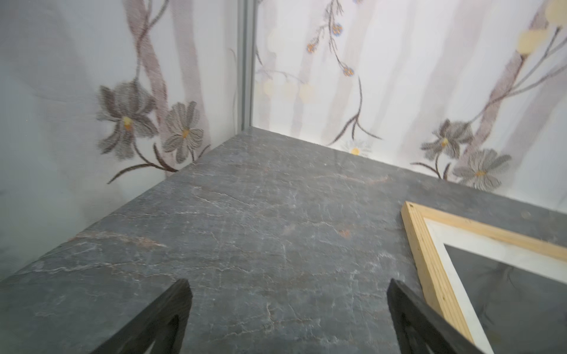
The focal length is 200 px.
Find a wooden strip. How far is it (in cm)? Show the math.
Pixel: (434, 279)
Opposite edges: (420, 280), (444, 270)
Apparent span = √((444 − 420)² + (280 − 270)²) = 26 px
True span ≈ 2.8 cm
Distance from the camera = focal length × true span ÷ apparent span = 200 × 2.8 ÷ 26 = 21.5 cm
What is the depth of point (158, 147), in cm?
33.4
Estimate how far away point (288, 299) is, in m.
0.189
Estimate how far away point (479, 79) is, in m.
0.400
